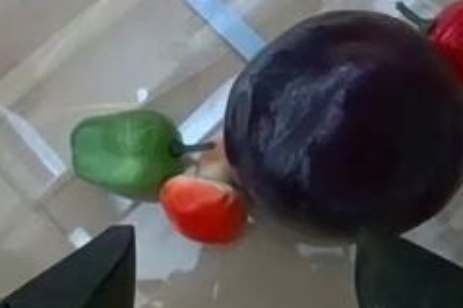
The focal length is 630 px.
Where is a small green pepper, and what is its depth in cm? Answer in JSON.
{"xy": [128, 152], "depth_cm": 19.5}
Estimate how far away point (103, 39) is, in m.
0.229
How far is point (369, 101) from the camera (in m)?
0.156
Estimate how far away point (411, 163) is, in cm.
15.5
